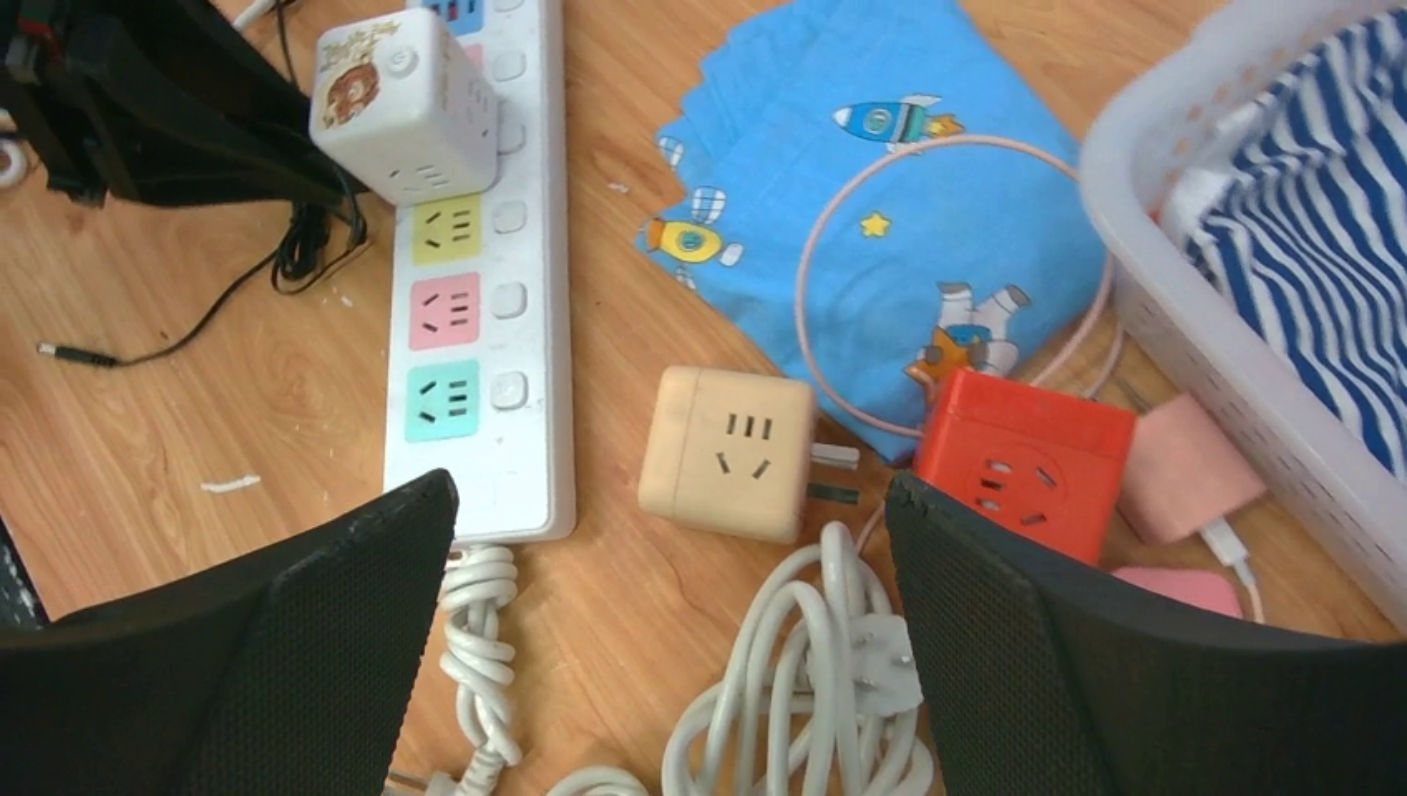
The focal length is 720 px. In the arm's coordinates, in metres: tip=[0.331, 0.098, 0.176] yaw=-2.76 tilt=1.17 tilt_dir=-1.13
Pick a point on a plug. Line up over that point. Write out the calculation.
Plug: pixel (725, 468)
Where the gripper would land: (730, 542)
Offset right in the image ≈ 0.001 m
Offset up in the image ≈ 0.024 m
Image right, in the arm's axes = (cos(yaw), sin(yaw)) = (cos(-2.76), sin(-2.76)) = (-0.928, -0.372)
Image up, in the arm's axes = (-sin(yaw), cos(yaw)) = (0.372, -0.928)
Move = offset right × image right + offset up × image up = 0.001 × (-0.928, -0.372) + 0.024 × (0.372, -0.928) = (0.008, -0.023) m
New position = tip + move = (0.331, 0.098) + (0.008, -0.023) = (0.339, 0.075) m
Length of the move = √(0.008² + (-0.023)²) = 0.024 m
Already lined up (within 0.02 m)? 0.024 ≥ 0.02, so no
